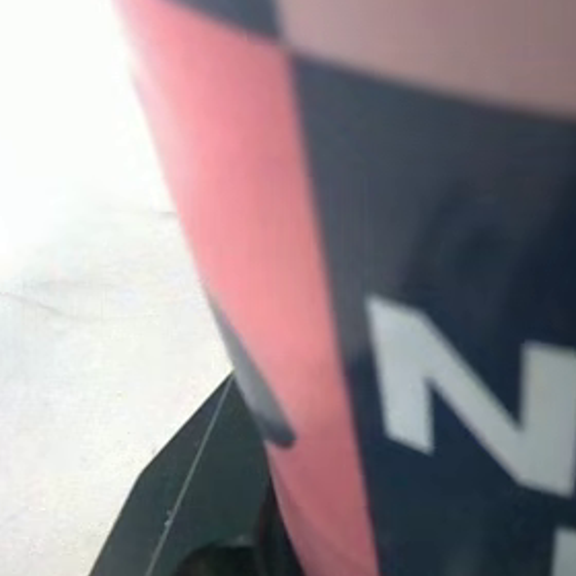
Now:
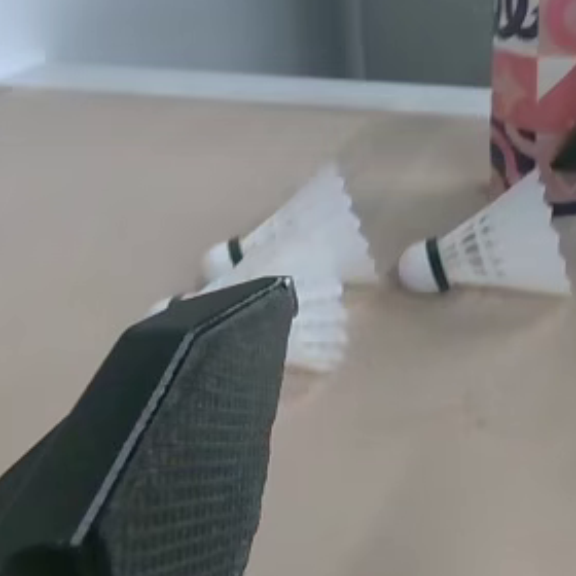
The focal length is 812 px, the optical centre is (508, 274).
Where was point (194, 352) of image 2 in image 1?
on the gripper
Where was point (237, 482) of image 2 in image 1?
on the gripper
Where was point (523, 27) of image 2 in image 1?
out of view
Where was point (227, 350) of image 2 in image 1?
on the gripper
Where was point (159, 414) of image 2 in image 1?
on the gripper
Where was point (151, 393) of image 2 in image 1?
on the gripper
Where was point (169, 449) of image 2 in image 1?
on the gripper
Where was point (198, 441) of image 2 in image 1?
on the gripper
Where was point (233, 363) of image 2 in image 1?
on the gripper
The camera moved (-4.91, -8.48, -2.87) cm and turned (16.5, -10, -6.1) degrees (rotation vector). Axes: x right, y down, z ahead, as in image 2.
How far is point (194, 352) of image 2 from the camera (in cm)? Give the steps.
Same point in image 1: it moves with the camera, so can't triangulate
Depth ≈ 7.1 cm
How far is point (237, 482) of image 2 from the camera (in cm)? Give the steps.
Same point in image 1: it moves with the camera, so can't triangulate
Depth ≈ 8.0 cm
